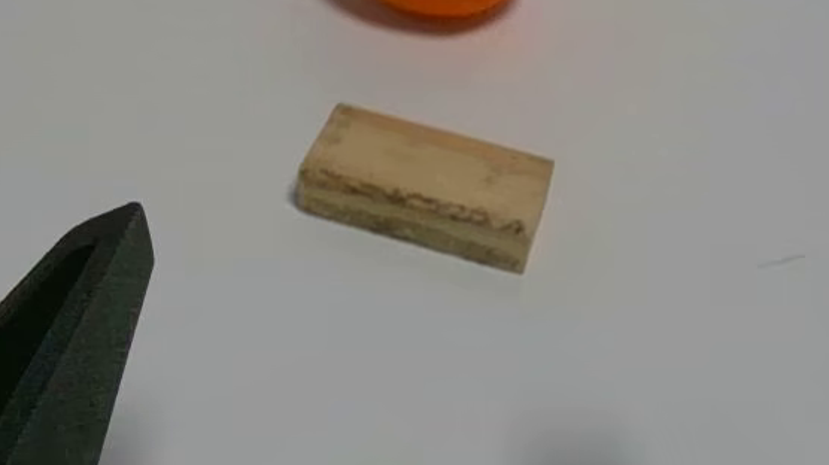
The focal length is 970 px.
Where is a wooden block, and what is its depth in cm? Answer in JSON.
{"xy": [427, 185], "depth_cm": 24.9}
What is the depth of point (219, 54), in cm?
30.0
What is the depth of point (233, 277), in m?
0.241
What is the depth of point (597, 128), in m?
0.295
